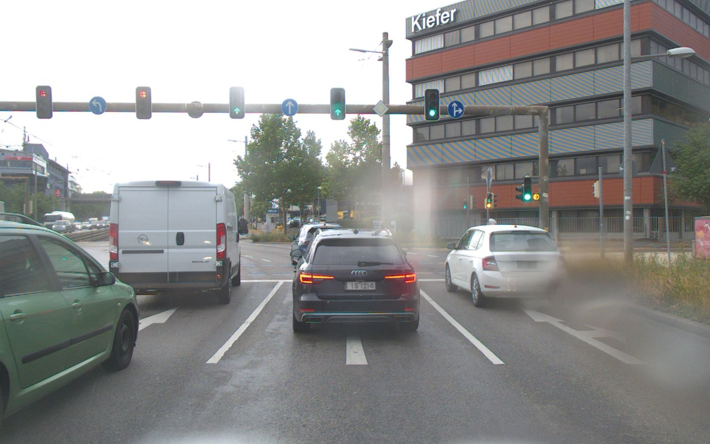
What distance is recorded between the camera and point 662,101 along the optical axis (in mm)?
50729

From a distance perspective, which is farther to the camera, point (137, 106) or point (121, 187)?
point (137, 106)

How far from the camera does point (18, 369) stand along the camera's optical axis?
14.5 ft

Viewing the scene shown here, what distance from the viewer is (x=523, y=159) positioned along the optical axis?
174 feet

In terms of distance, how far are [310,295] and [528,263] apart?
470 cm

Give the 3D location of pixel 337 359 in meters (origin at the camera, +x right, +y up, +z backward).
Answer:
(-0.22, -1.62, -7.90)

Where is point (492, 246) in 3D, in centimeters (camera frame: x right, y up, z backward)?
(246, -41, -1142)

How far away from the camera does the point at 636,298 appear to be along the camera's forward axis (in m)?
11.5

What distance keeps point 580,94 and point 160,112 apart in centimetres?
3671

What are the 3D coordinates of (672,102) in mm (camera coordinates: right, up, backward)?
(24774, 8860, -49339)

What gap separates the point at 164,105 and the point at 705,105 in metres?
48.8

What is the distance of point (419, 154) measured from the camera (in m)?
60.3

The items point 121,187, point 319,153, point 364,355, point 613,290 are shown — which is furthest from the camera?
point 319,153

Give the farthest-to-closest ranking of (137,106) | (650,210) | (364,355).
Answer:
(650,210) → (137,106) → (364,355)

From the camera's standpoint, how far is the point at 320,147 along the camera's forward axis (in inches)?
2126

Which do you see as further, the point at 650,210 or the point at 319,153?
the point at 319,153

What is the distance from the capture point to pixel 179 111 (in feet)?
72.1

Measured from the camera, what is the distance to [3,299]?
4275mm

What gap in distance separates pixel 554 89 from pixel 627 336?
148 feet

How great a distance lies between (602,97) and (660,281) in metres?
40.9

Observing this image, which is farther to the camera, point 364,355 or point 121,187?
point 121,187

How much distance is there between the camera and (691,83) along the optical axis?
51341 millimetres

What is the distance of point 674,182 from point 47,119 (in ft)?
126
